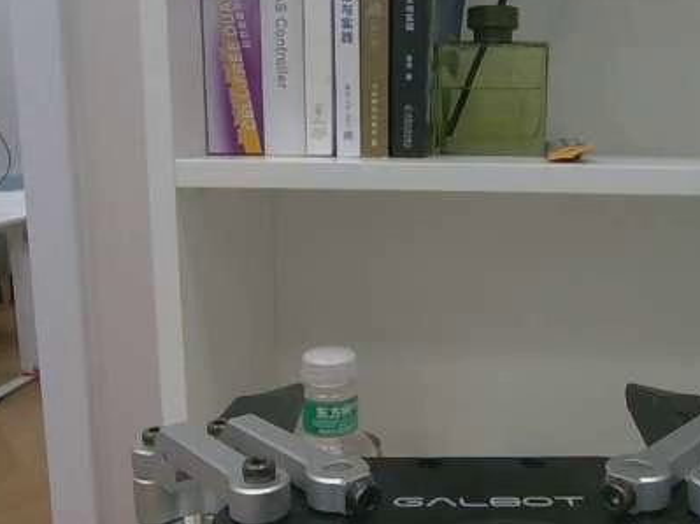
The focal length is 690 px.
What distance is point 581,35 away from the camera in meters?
0.625

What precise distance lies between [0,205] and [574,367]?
311.9 centimetres

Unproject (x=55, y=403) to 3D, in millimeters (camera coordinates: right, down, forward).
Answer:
(-313, 152, 782)

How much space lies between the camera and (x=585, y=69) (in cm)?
63.1

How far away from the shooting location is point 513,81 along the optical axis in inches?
20.51

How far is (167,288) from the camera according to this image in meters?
0.477

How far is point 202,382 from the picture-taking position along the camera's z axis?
527mm

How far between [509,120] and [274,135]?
18.1 centimetres

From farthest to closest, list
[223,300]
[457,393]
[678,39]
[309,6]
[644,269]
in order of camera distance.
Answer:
[457,393] > [644,269] > [678,39] > [223,300] > [309,6]

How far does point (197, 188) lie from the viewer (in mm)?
504

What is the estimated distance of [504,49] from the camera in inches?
20.37

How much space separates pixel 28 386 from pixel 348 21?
9.244 feet

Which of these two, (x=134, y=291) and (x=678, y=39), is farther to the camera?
(x=134, y=291)

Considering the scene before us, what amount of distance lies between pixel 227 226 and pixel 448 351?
0.888ft

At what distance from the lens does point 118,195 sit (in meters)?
0.737

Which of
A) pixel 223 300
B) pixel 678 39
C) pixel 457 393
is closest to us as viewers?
pixel 223 300

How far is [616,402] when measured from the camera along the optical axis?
681 mm

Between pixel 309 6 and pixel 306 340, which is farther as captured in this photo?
pixel 306 340

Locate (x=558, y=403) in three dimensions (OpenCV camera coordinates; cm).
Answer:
(21.6, 14.8, 70.1)

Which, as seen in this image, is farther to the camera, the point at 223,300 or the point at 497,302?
the point at 497,302

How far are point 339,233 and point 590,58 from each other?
29.8 centimetres

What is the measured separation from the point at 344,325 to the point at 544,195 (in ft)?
0.793

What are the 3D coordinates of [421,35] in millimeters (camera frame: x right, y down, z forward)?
(50, -158, 473)
